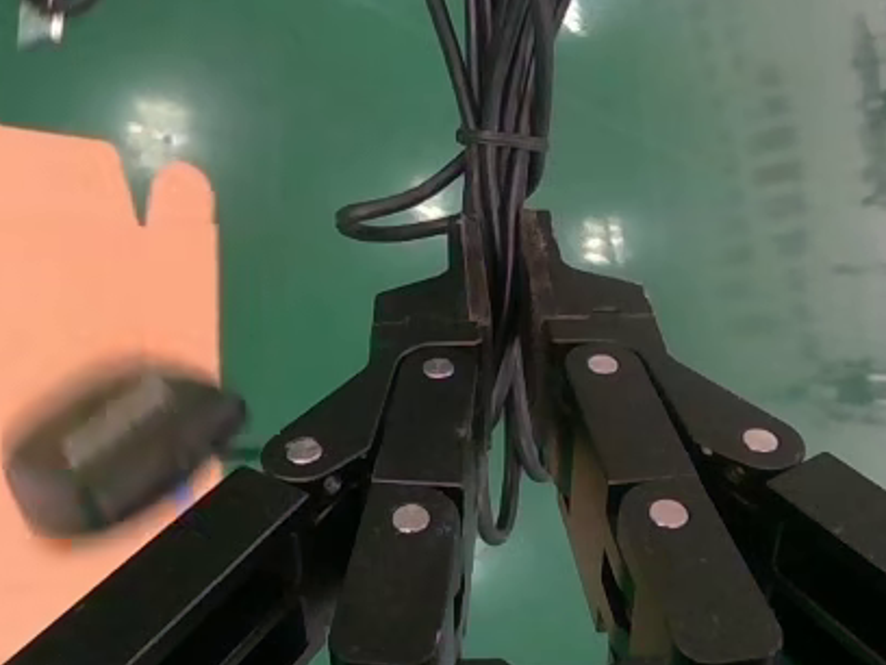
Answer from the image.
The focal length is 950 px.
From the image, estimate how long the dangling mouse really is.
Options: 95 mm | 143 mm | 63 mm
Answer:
143 mm
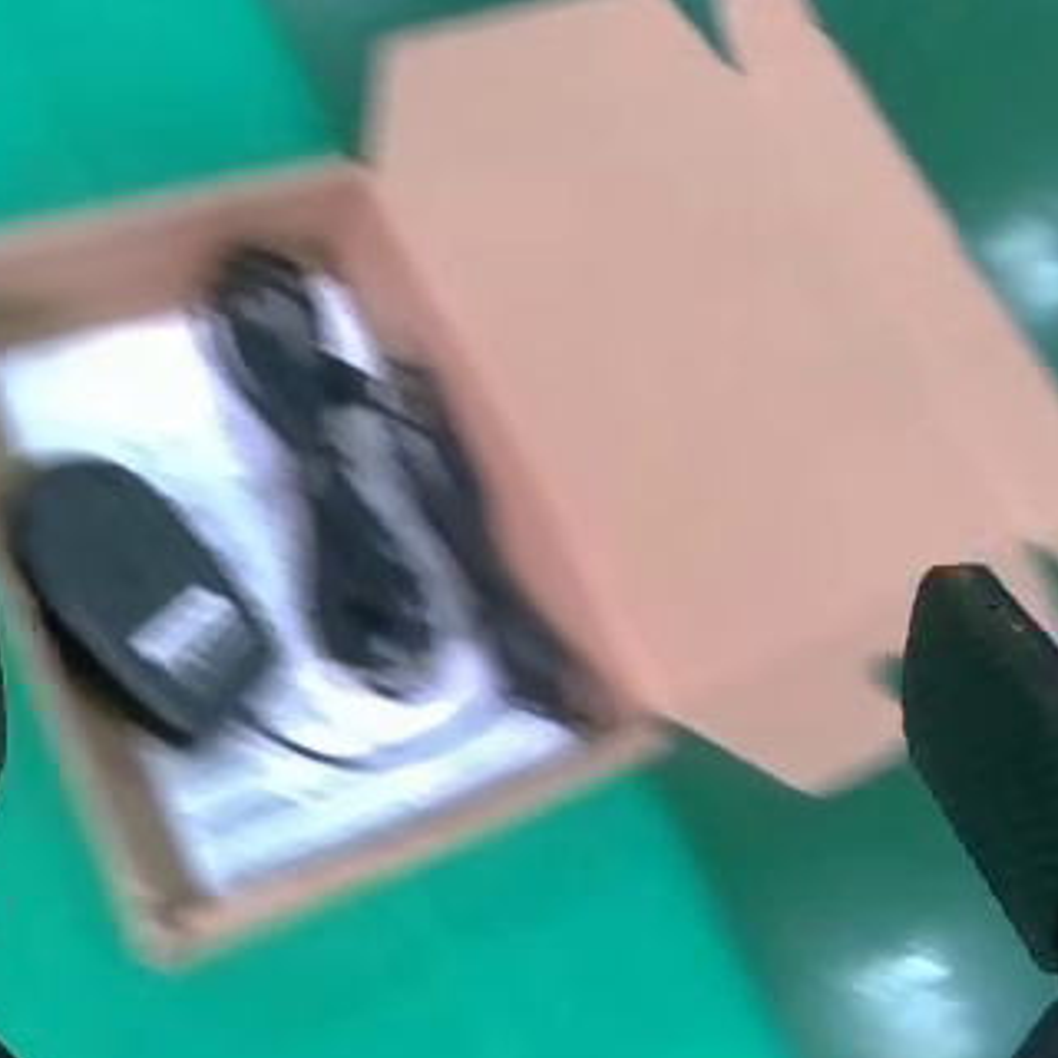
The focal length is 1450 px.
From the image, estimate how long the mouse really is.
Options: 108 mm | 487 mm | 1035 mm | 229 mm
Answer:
108 mm
